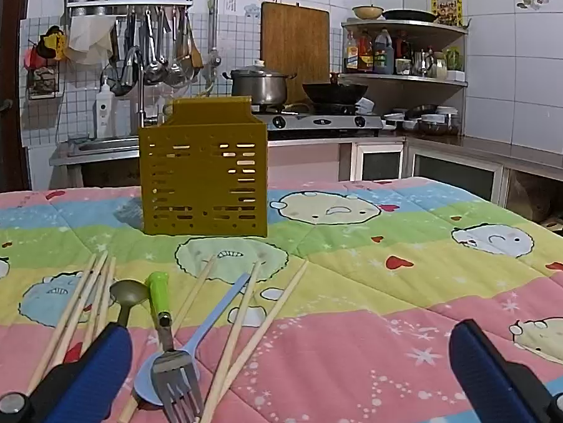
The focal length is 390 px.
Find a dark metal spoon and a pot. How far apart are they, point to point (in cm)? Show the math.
Dark metal spoon: at (128, 297), depth ≈ 29.8 cm
Pot: at (259, 84), depth ≈ 155.3 cm
Offset across the image ≈ 59.7 cm
Depth offset = 155.3 - 29.8 = 125.5 cm
Distance = √(offset across the image² + depth offset²) = √(59.7² + 125.5²) = 139.0 cm
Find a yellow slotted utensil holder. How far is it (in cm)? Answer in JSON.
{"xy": [203, 181], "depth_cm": 43.7}
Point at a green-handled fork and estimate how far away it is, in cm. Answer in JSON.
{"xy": [170, 350], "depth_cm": 23.1}
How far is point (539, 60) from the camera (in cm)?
158.1
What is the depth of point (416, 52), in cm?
197.6
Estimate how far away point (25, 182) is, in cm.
149.3
